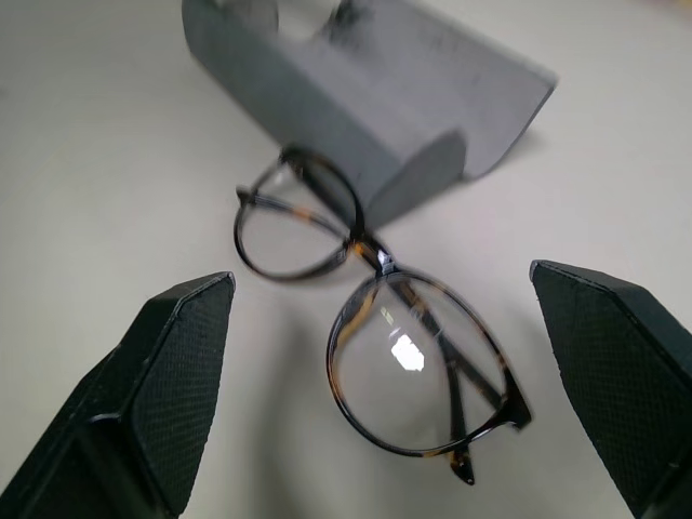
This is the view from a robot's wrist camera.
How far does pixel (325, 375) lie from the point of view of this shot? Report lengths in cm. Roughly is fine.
13 cm.

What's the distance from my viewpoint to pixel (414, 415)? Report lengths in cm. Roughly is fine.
12 cm.

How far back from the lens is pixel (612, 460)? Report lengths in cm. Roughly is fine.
7 cm.

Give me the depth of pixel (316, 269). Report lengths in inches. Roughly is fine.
6 in.

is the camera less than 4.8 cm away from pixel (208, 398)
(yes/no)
No.

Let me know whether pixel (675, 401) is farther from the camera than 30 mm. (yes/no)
Yes.

